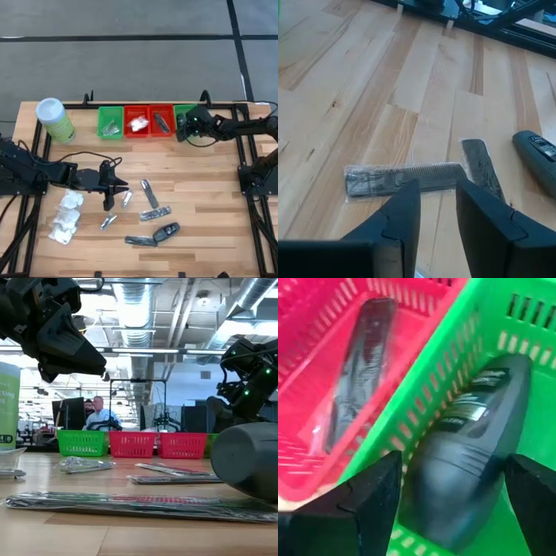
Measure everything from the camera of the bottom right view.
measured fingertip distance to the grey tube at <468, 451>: 1 cm.
